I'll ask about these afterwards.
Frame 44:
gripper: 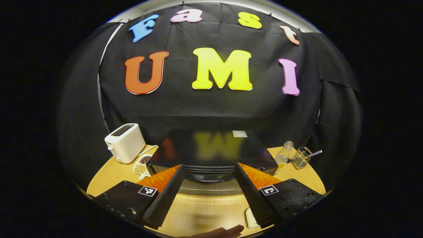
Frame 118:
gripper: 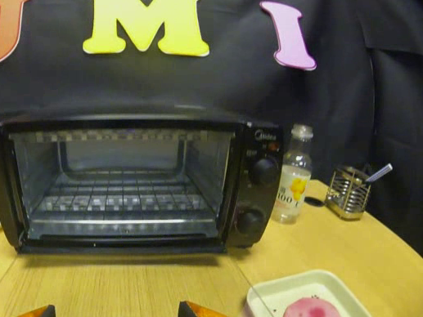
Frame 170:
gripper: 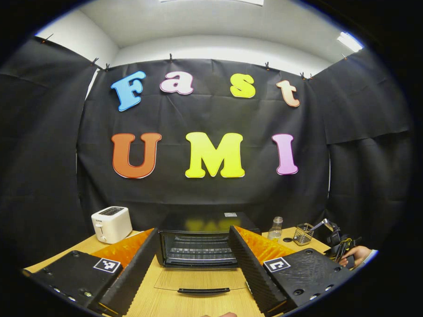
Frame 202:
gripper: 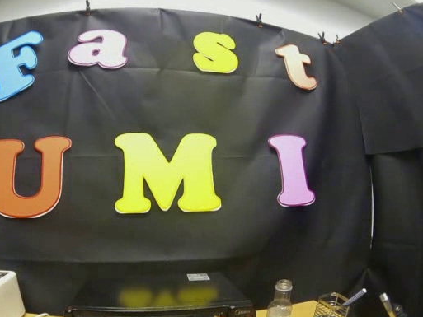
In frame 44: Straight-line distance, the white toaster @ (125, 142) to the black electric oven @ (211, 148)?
15.4 inches
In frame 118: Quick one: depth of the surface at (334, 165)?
33.4 inches
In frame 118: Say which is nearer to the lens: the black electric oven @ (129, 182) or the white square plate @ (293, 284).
The white square plate
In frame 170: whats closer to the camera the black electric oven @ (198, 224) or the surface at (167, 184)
The black electric oven @ (198, 224)
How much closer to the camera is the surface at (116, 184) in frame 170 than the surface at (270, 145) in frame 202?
8.0 inches
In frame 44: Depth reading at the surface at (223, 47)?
18.0 inches
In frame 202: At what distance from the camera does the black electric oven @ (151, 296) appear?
15.3 inches
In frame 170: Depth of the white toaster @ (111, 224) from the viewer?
17.5 inches
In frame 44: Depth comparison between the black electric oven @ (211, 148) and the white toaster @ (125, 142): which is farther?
The white toaster
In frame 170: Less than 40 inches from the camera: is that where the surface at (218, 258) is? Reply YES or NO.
YES
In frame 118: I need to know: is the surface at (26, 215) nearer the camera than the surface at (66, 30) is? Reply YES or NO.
YES
